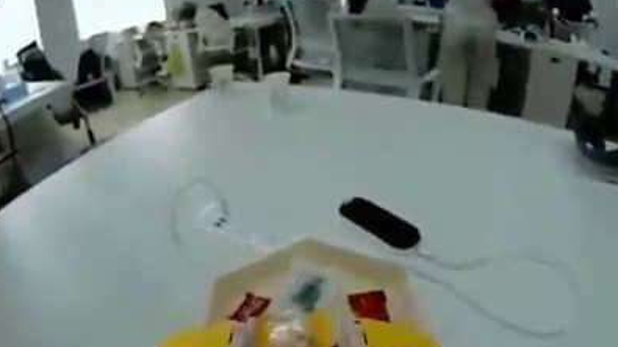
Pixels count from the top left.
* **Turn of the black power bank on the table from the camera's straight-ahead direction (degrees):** 40
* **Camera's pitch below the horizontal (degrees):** 32
